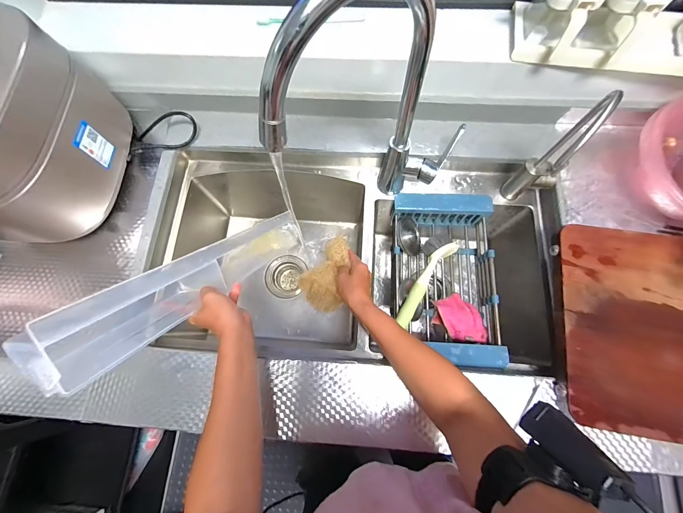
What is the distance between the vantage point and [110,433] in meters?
0.910

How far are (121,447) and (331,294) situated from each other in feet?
3.197

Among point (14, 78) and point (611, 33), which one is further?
point (611, 33)

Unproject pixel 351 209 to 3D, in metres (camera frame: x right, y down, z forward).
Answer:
(0.026, -0.118, 0.731)

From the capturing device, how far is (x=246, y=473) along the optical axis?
12.38 inches

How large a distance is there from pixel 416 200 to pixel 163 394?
915mm

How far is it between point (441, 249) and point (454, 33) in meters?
0.389

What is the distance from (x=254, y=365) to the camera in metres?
0.384

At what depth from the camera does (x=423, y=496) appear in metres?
0.296

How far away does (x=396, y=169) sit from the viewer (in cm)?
52.8

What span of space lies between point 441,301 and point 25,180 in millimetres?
697

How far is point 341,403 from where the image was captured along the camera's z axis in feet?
1.981

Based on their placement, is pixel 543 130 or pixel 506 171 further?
pixel 506 171

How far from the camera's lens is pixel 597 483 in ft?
0.668

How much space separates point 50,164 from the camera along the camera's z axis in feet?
1.343

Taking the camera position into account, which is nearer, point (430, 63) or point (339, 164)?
point (430, 63)

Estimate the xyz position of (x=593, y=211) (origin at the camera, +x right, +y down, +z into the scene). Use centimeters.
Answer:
(45.5, -8.1, 52.2)

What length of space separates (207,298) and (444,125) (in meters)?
0.514

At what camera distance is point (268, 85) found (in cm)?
24.7

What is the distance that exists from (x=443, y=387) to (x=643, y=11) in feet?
1.835

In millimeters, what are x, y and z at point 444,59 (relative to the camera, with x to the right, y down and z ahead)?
(184, -353, 518)

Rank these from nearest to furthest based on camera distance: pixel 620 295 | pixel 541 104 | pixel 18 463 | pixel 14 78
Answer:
pixel 14 78 < pixel 620 295 < pixel 541 104 < pixel 18 463

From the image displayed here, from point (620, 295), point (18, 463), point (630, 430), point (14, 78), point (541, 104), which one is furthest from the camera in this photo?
point (18, 463)
